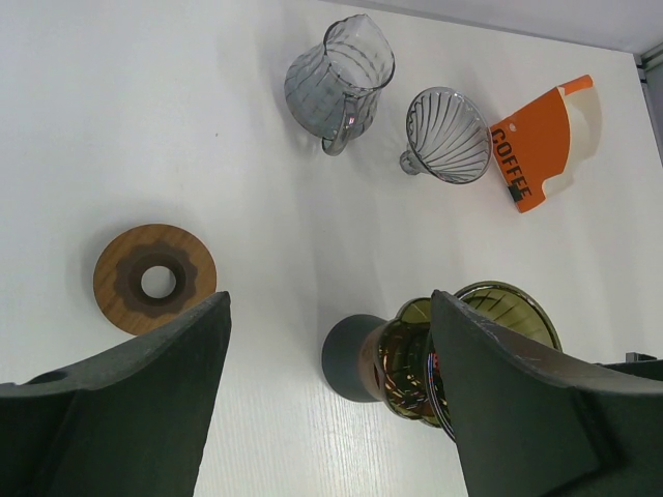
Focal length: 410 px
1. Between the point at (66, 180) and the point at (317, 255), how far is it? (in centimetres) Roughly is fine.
~24 centimetres
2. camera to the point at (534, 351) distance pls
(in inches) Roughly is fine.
Close to 3 inches.
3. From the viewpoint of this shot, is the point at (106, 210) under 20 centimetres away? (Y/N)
N
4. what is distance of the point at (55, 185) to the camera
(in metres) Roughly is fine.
The depth is 0.36 metres.
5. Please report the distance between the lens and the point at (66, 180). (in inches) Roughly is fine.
The camera is 14 inches from the point at (66, 180).
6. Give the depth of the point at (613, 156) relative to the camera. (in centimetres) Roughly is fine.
Close to 66 centimetres.
